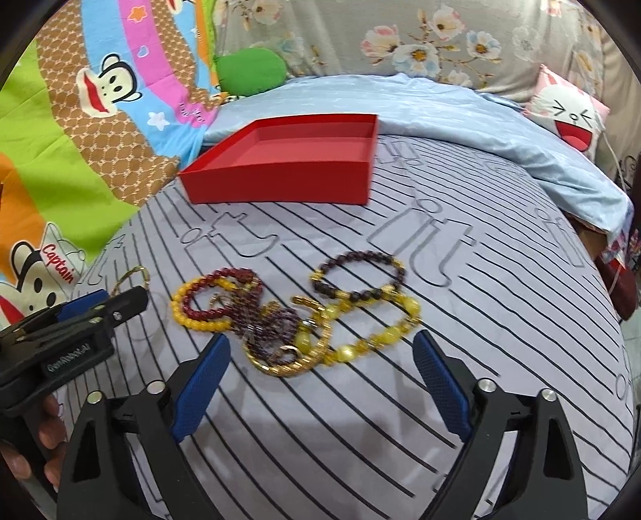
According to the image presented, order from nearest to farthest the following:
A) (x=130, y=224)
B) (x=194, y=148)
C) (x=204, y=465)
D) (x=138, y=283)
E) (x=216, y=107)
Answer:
(x=204, y=465)
(x=138, y=283)
(x=130, y=224)
(x=194, y=148)
(x=216, y=107)

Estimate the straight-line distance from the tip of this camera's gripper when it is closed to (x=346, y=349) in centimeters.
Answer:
2.4

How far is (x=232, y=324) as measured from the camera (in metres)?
0.158

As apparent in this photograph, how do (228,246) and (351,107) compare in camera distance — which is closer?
(228,246)

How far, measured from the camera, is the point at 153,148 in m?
0.403

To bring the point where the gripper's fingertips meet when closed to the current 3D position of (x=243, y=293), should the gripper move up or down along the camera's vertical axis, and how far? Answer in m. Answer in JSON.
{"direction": "up", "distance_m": 0.020}

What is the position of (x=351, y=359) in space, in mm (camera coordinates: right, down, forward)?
(19, 55, 145)

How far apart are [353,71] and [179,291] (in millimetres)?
1200

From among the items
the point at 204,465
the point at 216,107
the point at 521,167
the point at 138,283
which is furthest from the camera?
the point at 216,107

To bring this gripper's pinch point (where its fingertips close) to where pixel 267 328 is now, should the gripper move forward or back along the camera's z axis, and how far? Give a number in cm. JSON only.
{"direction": "forward", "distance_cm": 2.2}

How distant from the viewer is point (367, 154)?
0.348 m

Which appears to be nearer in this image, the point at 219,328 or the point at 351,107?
the point at 219,328

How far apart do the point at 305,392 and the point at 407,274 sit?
115 millimetres

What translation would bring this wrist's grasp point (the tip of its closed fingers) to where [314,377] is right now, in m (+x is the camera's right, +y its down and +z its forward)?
(-0.006, 0.029, 0.013)

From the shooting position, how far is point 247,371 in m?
0.147

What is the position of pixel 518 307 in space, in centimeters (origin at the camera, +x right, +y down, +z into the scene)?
(15.7, 3.0, 15.0)

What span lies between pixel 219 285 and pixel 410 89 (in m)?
0.952

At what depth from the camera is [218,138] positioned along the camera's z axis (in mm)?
463

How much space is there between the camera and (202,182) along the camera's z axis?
0.266 meters

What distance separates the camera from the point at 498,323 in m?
0.146

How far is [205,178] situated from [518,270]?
1.139 feet

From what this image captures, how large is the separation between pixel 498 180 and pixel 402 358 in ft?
1.044

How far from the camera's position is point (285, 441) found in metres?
0.115

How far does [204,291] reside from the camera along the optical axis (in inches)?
7.69

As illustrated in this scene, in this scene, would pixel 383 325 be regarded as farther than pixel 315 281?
No

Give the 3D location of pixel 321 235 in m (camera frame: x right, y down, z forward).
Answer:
(0.000, -0.031, 0.225)

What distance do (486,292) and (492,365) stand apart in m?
0.062
